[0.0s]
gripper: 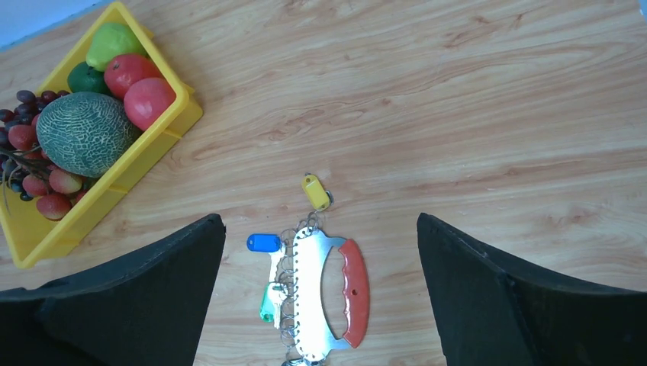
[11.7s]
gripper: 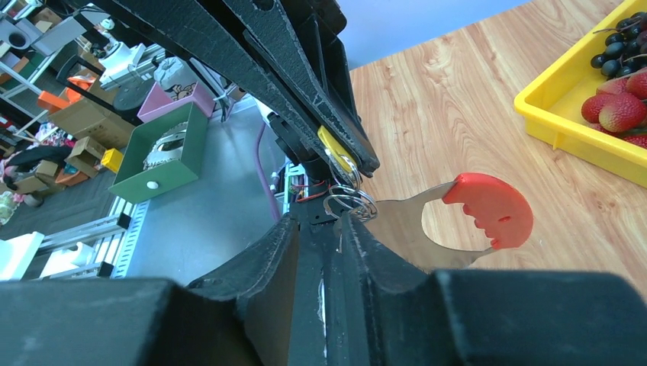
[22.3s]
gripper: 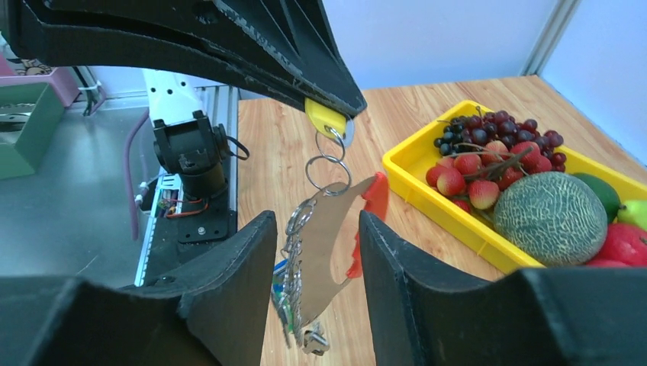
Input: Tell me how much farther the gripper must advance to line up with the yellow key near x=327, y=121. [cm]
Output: 3.2 centimeters
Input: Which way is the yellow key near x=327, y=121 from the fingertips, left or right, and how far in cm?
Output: Right 0.9 centimeters
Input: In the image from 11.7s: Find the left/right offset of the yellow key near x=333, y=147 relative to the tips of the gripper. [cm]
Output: Right 1.1 centimeters
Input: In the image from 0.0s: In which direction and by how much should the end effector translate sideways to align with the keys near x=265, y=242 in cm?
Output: Left 6.5 centimeters
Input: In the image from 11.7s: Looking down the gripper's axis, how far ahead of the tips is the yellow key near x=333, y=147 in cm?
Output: 1.4 centimeters
